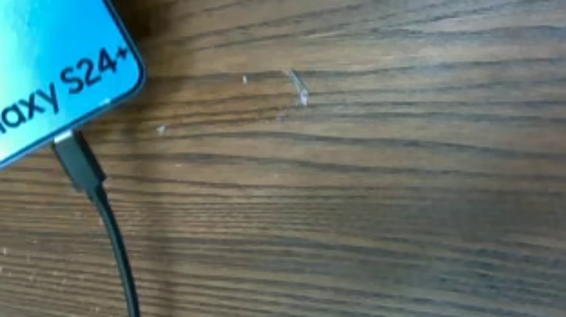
* **3D dist pixel (552, 245) to pixel (556, 182):** 0.02 m.
* **pixel (358, 165) depth from viewpoint:** 0.21 m.
* **est. distance pixel (169, 232) to pixel (358, 165):** 0.08 m.
* **farther from lens, pixel (184, 241) or pixel (496, 48):** Pixel (184, 241).
